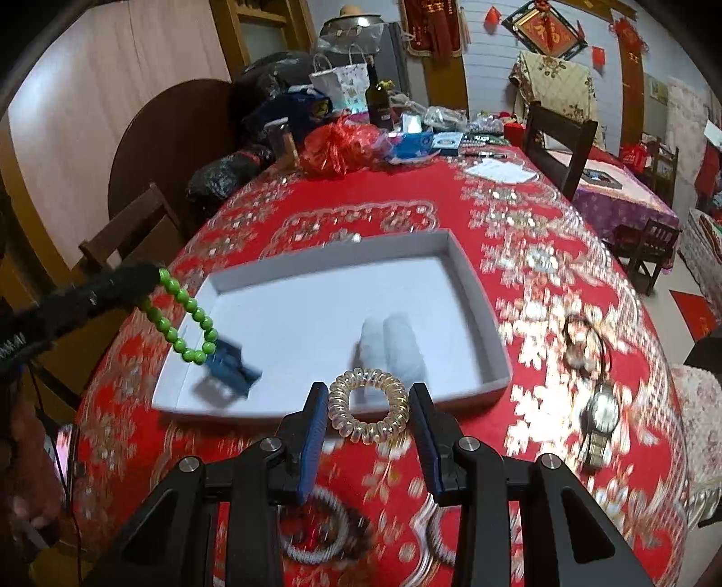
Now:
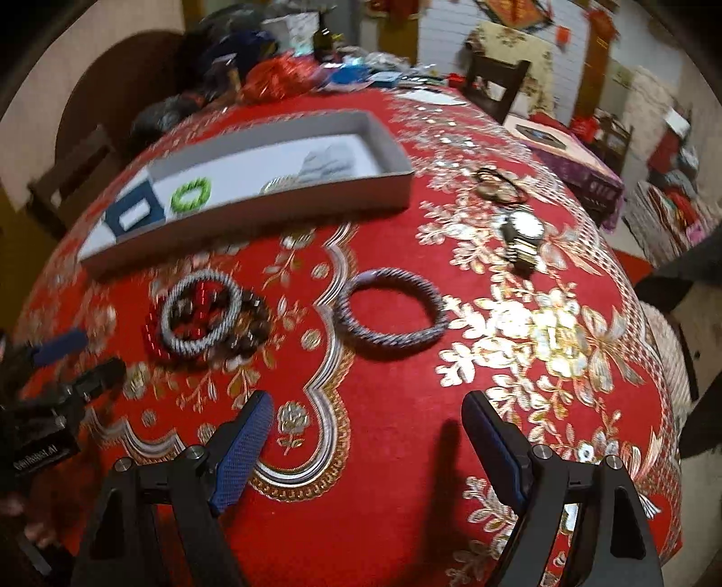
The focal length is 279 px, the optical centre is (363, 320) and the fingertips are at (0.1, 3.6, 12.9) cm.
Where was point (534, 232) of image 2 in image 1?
[609, 422]
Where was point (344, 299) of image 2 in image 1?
[437, 525]
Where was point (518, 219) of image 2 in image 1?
[599, 408]
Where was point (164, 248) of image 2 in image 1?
[252, 424]
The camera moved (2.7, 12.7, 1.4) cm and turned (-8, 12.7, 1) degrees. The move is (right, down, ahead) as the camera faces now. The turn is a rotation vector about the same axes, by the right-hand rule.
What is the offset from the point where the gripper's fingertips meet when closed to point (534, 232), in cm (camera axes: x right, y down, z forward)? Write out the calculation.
In image 1: (609, 422)
Lens distortion: too large to triangulate
Depth by eye ≈ 18.5 cm
Right of the camera ≈ 13.7 cm
Down from the camera ≈ -7.1 cm
From the fingertips = (right, down, depth) - fingertips = (13.7, -7.1, 18.5) - (0.1, 3.6, 12.9) = (13.6, -10.7, 5.6) cm
Between the fingers? no
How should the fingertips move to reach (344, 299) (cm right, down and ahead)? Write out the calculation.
In image 1: (437, 525)
Lens distortion: too large to triangulate
Depth by eye ≈ 15.5 cm
Right of the camera = (x - centre x) · depth / focal length = (344 - 363) · 15.5 / 279 = -1.1 cm
Down from the camera = (y - centre y) · depth / focal length = (299 - 320) · 15.5 / 279 = -1.2 cm
From the fingertips = (right, down, depth) - fingertips = (-1.1, -1.2, 15.5) - (0.1, 3.6, 12.9) = (-1.2, -4.8, 2.6) cm
Between the fingers? no
